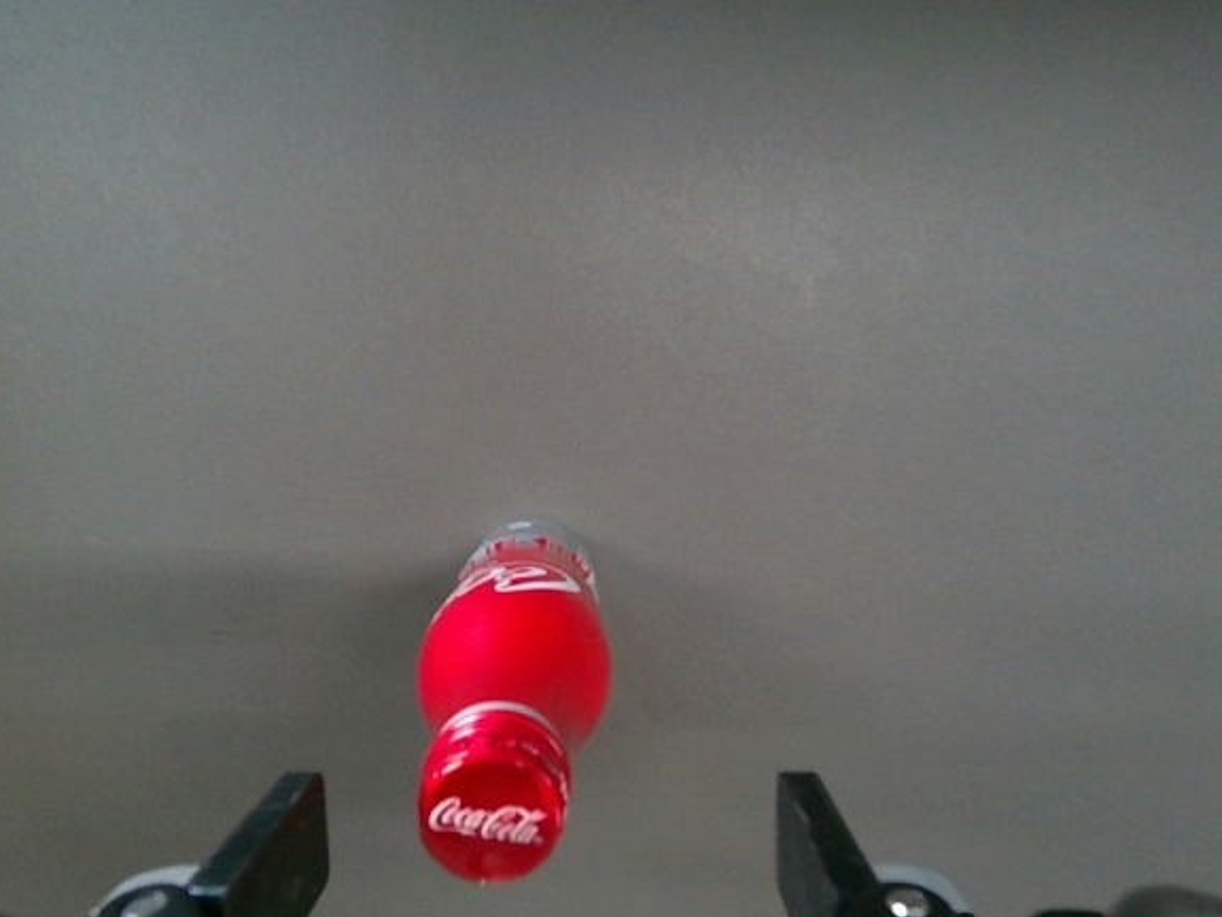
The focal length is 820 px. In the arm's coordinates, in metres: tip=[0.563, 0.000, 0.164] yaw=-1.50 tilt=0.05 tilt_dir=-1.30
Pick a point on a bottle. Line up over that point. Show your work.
Bottle: pixel (514, 663)
Going straight down, the gripper lands at: (542, 791)
Error right in the picture ≈ -0.006 m
Error up in the picture ≈ 0.018 m
Picture right, in the arm's axes = (cos(yaw), sin(yaw)) = (cos(-1.50), sin(-1.50)) = (0.071, -0.997)
Picture up, in the arm's axes = (-sin(yaw), cos(yaw)) = (0.997, 0.071)
Move = error right × picture right + error up × picture up = -0.006 × (0.071, -0.997) + 0.018 × (0.997, 0.071) = (0.018, 0.007) m
New position = tip + move = (0.563, 0.000) + (0.018, 0.007) = (0.581, 0.007) m
Length of the move = √(0.018² + 0.007²) = 0.019 m
Lined up already (within 0.02 m)? 0.019 < 0.02, so yes
